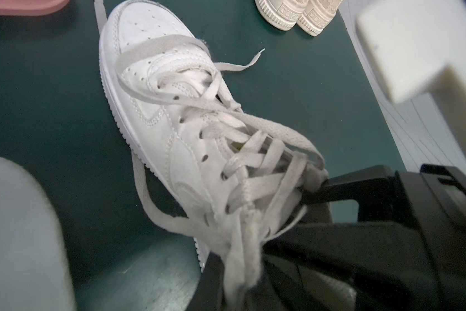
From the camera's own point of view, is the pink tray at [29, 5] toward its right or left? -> left
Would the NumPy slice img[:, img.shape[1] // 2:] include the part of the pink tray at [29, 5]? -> no
